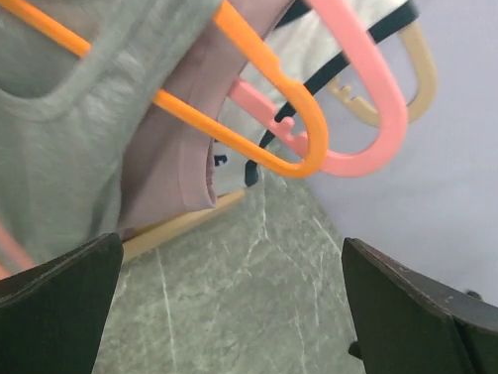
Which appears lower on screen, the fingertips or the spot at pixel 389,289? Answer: The spot at pixel 389,289 is lower in the shot.
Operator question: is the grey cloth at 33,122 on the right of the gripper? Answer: no
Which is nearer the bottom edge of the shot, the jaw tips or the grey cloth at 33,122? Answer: The jaw tips are closer to the bottom edge than the grey cloth at 33,122.
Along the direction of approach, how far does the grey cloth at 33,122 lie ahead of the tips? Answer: 137 mm from the fingertips.
